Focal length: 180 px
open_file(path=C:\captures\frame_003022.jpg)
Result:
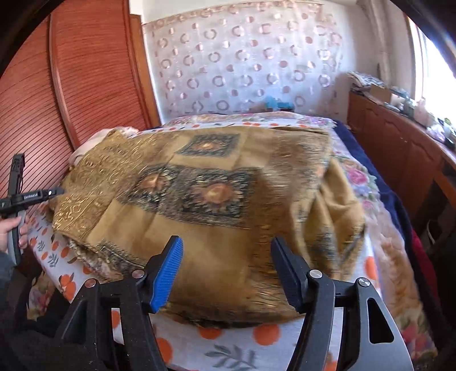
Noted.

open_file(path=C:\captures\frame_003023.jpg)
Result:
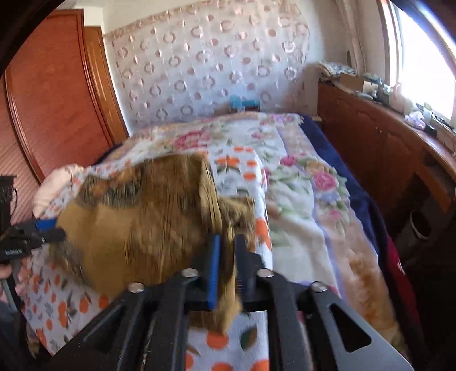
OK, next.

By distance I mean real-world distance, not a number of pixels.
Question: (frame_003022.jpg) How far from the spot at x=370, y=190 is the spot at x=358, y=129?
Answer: 1.38 m

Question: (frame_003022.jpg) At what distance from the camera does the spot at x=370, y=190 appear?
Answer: 0.57 m

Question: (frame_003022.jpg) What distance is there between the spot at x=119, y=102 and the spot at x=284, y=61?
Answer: 1.75 m

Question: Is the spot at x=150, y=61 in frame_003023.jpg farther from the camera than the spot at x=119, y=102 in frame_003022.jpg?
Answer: yes

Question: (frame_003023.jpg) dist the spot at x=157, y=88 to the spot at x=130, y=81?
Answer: 0.39 m

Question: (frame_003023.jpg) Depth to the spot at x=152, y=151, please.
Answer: 1.08 m

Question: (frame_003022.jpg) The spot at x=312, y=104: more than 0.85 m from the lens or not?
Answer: yes

